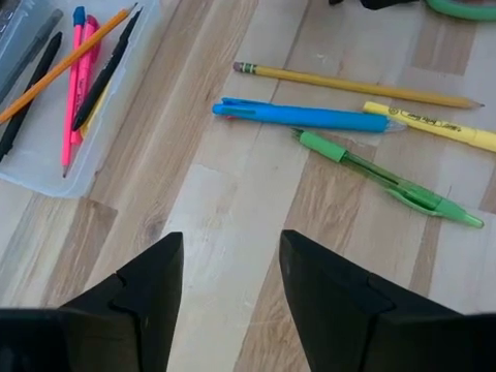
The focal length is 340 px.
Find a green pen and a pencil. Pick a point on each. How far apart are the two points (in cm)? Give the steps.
Green pen: pixel (386, 178), depth: about 24.0 cm
Pencil: pixel (355, 85), depth: about 26.5 cm
Offset in the image plane: about 7.6 cm
Depth offset = 26.5 - 24.0 = 2.5 cm
Straight-line distance = sqrt(offset in the image plane^2 + depth offset^2) = sqrt(7.6^2 + 2.5^2) = 8.0 cm
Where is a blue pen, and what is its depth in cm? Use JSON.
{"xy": [304, 117], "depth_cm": 26.1}
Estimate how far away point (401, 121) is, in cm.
24.9
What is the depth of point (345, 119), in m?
0.253
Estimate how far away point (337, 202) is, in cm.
24.8
